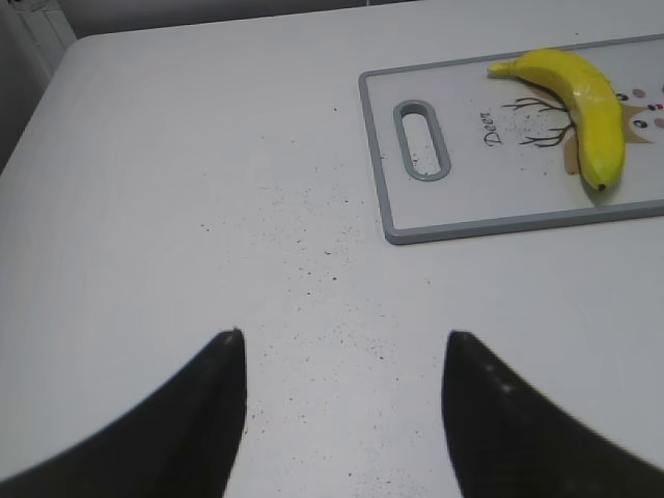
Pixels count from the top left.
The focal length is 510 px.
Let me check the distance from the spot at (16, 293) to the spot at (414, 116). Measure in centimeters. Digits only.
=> 37.9
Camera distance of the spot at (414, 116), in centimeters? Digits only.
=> 49.5
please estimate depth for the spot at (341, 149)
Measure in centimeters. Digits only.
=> 47.9
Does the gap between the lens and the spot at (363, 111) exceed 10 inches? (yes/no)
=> yes
